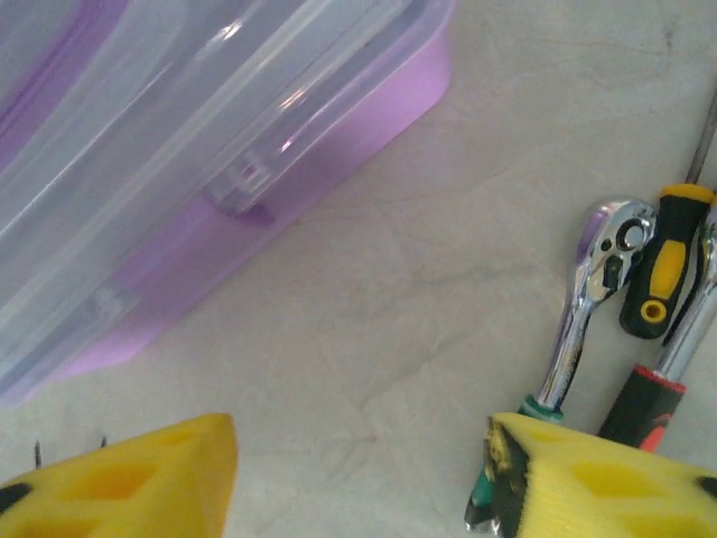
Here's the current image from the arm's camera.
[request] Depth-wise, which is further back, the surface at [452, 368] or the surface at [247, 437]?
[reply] the surface at [247, 437]
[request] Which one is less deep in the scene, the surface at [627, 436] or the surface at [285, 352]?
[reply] the surface at [627, 436]
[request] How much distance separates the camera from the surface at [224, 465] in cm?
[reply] 9 centimetres
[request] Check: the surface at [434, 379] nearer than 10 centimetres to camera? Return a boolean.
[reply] false
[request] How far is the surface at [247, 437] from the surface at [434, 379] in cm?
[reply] 11 centimetres
